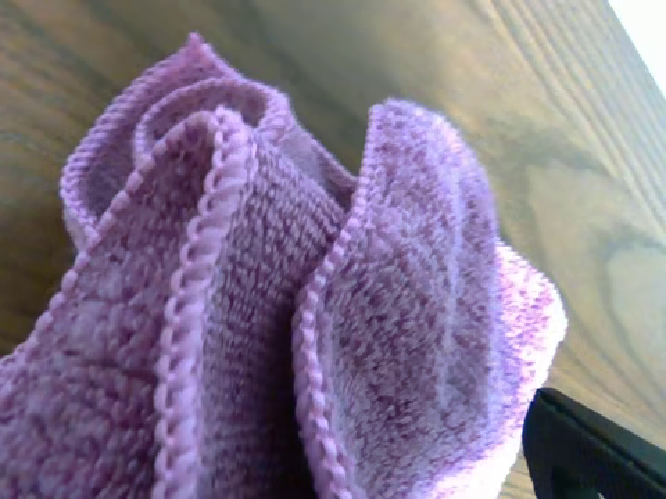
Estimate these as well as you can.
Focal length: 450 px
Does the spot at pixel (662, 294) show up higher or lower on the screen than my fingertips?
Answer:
higher
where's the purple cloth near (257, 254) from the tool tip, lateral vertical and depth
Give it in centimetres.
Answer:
left: 0.7 cm, up: 4.3 cm, back: 1.3 cm
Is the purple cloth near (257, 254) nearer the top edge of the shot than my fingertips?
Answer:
yes
